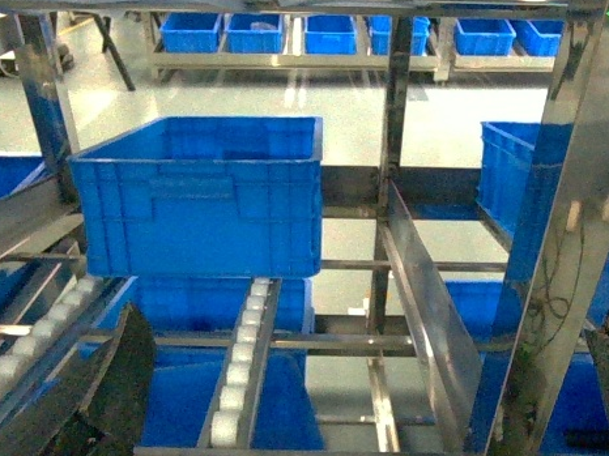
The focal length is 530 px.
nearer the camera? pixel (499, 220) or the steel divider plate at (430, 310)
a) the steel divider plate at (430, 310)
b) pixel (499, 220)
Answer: a) the steel divider plate at (430, 310)
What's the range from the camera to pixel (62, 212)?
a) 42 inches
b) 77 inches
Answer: a) 42 inches
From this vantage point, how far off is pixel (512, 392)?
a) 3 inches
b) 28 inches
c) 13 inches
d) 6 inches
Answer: c) 13 inches
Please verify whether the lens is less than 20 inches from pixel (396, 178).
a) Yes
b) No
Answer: b) No
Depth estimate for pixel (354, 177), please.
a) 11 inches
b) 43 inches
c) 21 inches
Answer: b) 43 inches
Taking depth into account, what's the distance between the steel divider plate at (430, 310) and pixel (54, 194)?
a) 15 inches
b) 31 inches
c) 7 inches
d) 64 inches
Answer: b) 31 inches
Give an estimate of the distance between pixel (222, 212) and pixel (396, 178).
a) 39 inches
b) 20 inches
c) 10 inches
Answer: b) 20 inches
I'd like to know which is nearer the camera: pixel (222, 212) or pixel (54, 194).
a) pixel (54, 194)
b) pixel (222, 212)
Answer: b) pixel (222, 212)
